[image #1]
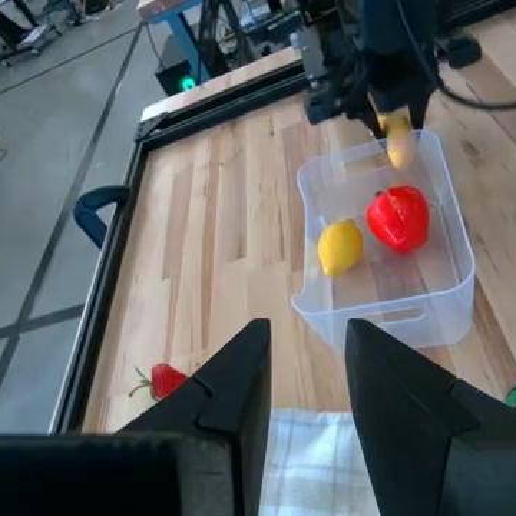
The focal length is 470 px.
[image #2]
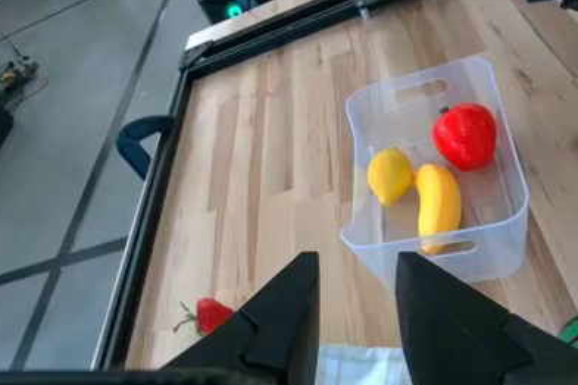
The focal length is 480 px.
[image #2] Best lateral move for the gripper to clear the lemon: left.
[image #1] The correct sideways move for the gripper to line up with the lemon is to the right.
